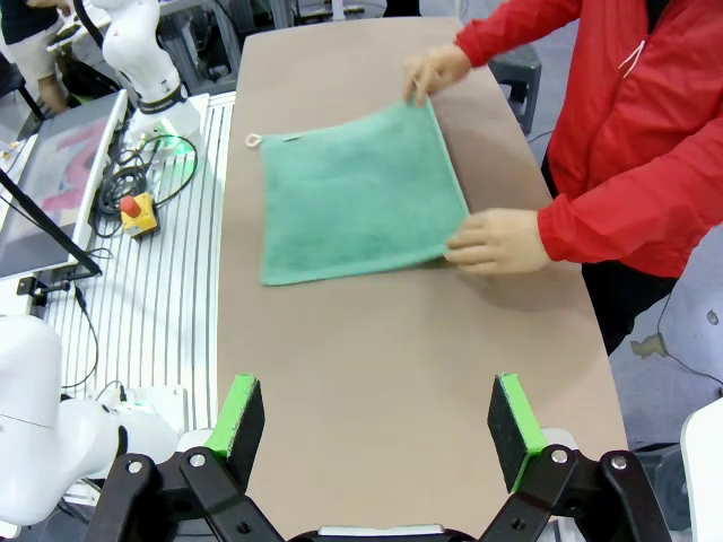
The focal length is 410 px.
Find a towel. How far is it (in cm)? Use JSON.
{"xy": [355, 193], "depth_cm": 70.5}
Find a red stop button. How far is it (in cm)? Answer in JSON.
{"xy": [136, 207], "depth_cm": 78.9}
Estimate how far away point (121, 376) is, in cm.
71.4
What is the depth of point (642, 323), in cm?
148.3
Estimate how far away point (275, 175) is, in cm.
73.0
